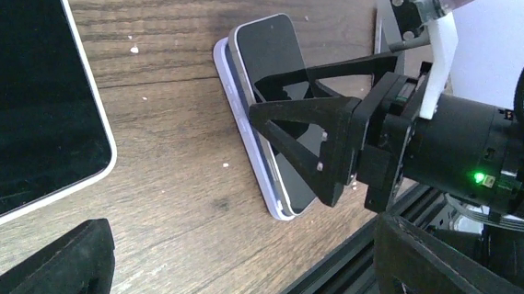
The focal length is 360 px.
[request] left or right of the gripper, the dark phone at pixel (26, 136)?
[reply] Left
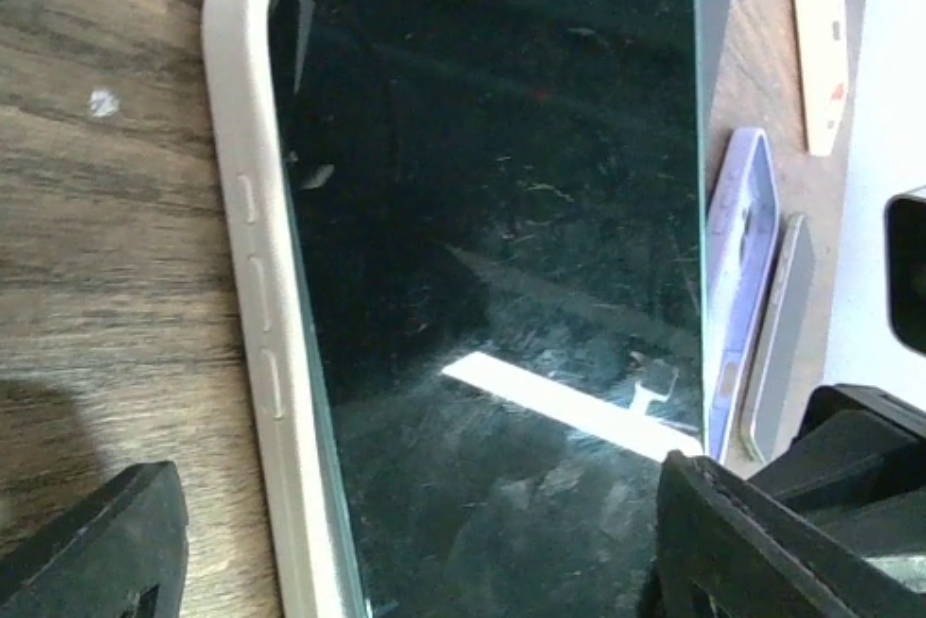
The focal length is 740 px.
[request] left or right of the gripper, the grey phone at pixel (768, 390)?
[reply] Right
